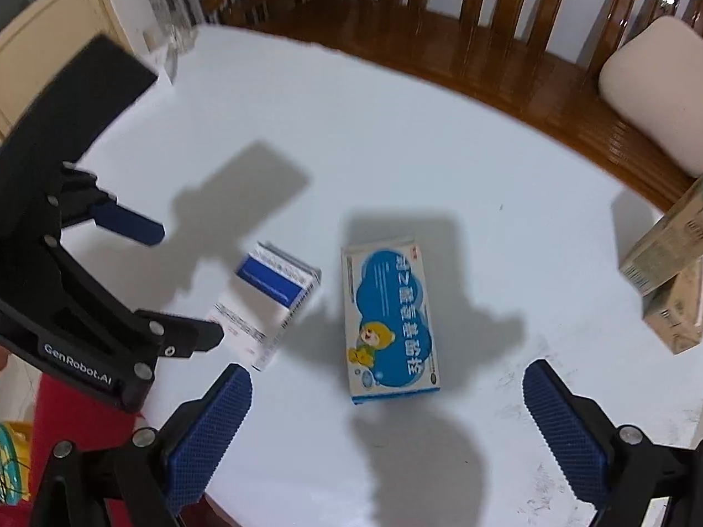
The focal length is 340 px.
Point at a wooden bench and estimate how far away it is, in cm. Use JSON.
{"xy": [500, 55], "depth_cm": 81.4}
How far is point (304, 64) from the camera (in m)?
0.413
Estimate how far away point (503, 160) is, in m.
0.324
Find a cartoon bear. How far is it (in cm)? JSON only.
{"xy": [376, 336], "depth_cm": 22.7}
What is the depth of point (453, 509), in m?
0.192
